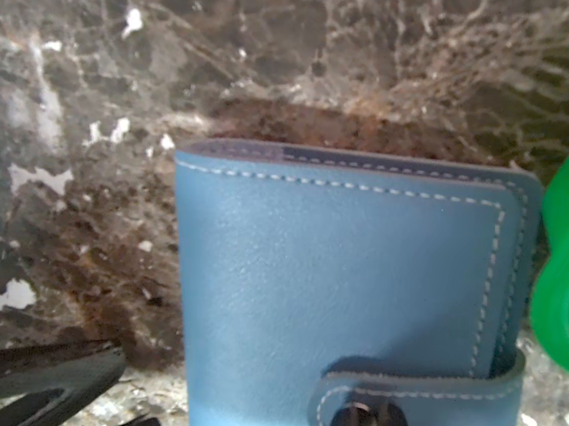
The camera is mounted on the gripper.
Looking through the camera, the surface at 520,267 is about 85 mm away.
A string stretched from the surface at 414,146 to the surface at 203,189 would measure 47 mm.
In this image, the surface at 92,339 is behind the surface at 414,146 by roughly 49 mm.
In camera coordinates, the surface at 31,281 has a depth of 142 mm.
